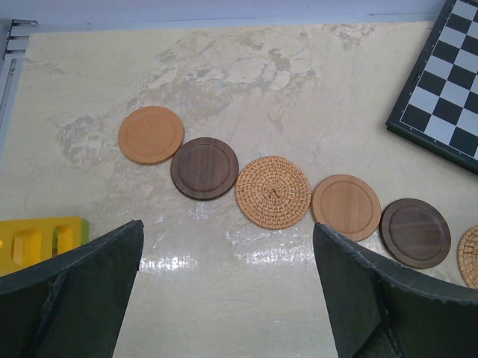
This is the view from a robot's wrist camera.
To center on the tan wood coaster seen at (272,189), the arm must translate right.
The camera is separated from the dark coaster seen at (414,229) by 14 inches.
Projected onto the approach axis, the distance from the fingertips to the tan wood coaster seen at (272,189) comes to 6 inches.
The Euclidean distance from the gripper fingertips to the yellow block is 8 inches.
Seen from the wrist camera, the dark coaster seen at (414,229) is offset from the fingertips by 9 inches to the right.
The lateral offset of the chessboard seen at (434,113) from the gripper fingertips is 11 inches to the right.
